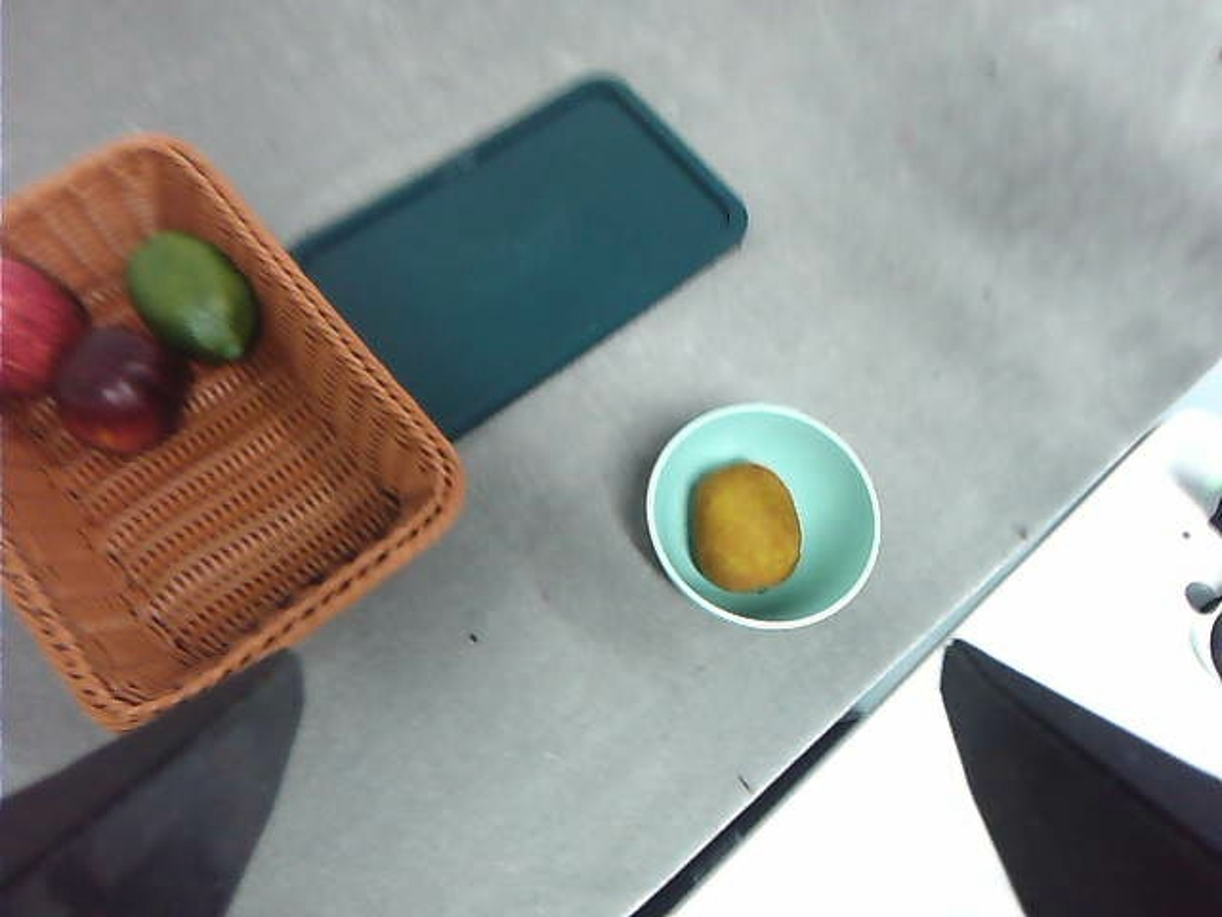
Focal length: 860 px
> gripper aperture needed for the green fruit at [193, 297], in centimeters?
About 5.4 cm, judging by the image.
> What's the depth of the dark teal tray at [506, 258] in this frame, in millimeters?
That's 550 mm.
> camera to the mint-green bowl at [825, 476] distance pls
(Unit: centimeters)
It's about 47.3 cm away.
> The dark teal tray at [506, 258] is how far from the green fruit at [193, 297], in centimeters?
The distance is about 18.3 cm.
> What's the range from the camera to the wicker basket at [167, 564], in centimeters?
45.3 cm.
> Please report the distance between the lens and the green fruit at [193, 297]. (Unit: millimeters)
It's about 453 mm away.
